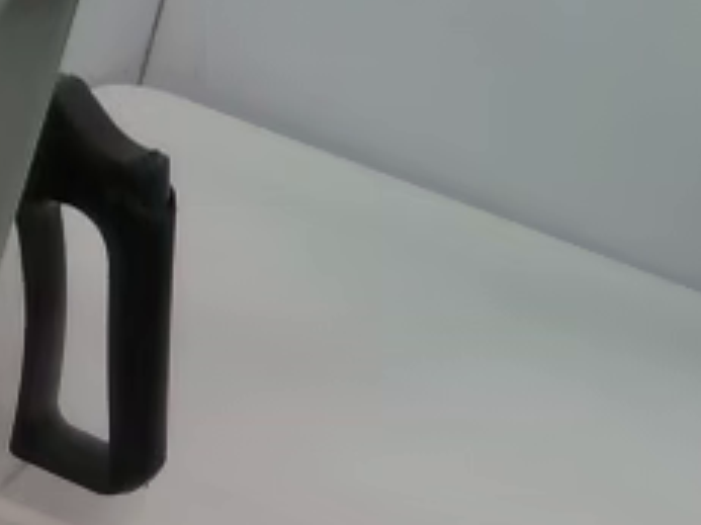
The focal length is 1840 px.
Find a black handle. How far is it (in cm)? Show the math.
Pixel: (86, 171)
Opposite edges: (89, 489), (100, 107)
Apparent size = √((100 - 89)² + (489 - 107)²) = 382 px
Physical size ≈ 10.3 cm
Depth = focal length · physical size / apparent size = 1840 · 10.3 / 382 = 49.6 cm
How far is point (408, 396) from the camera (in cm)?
68.1
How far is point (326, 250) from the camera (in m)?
0.813
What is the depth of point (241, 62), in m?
0.976
